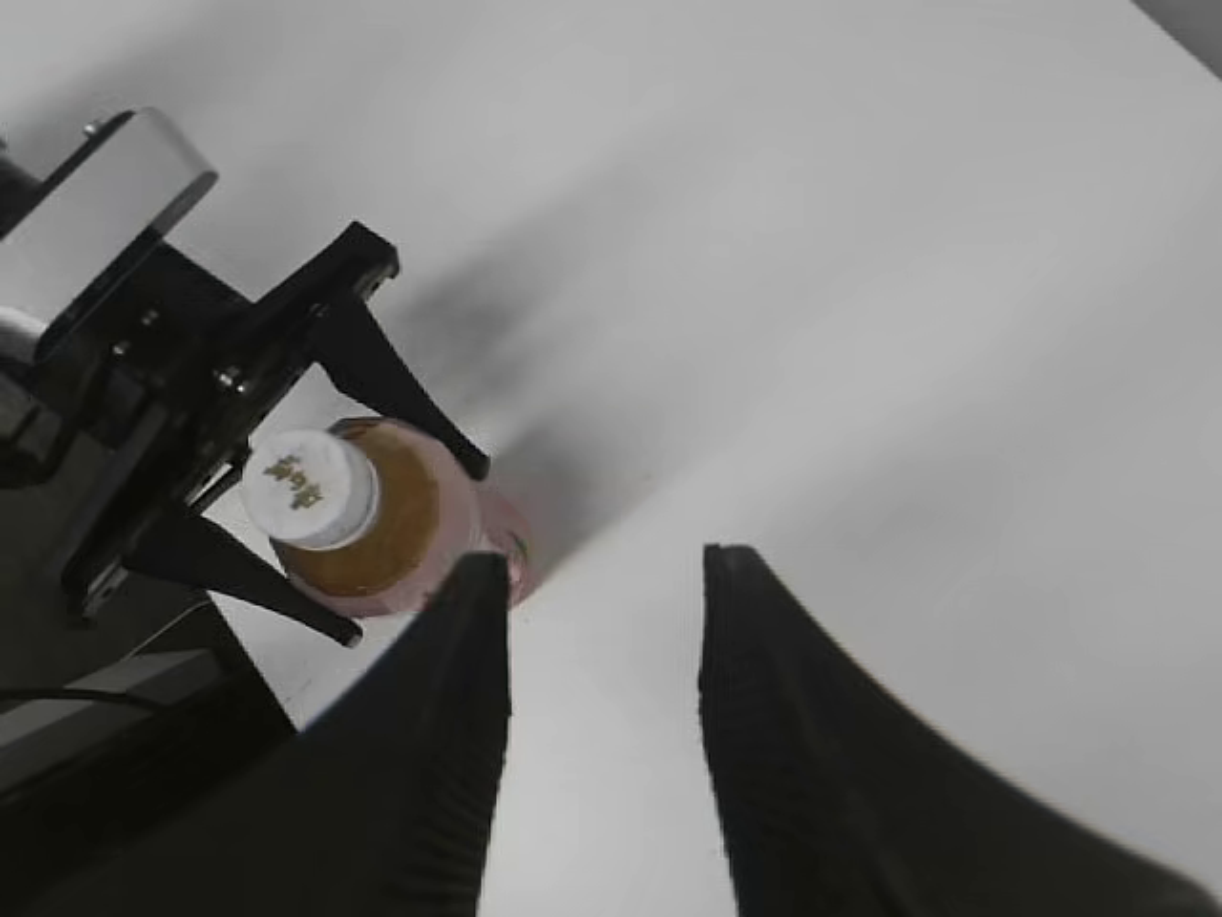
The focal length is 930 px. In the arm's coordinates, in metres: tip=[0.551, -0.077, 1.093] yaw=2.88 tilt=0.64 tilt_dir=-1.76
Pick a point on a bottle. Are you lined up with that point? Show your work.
Bottle: pixel (411, 516)
Spot straight below the gripper: (631, 625)
Error right in the image ≈ -0.062 m
Error up in the image ≈ 0.032 m
Image right, in the arm's axes = (cos(yaw), sin(yaw)) = (cos(2.88), sin(2.88)) = (-0.966, 0.259)
Image up, in the arm's axes = (-sin(yaw), cos(yaw)) = (-0.259, -0.966)
Move = error right · image right + error up · image up = -0.062 · (-0.966, 0.259) + 0.032 · (-0.259, -0.966) = (0.052, -0.047) m
Goal = tip + move = (0.551, -0.077) + (0.052, -0.047) = (0.603, -0.124) m
Distance to move = √(0.052² + (-0.047)²) = 0.070 m
Lined up (within 0.02 m)? 0.070 ≥ 0.02, so no
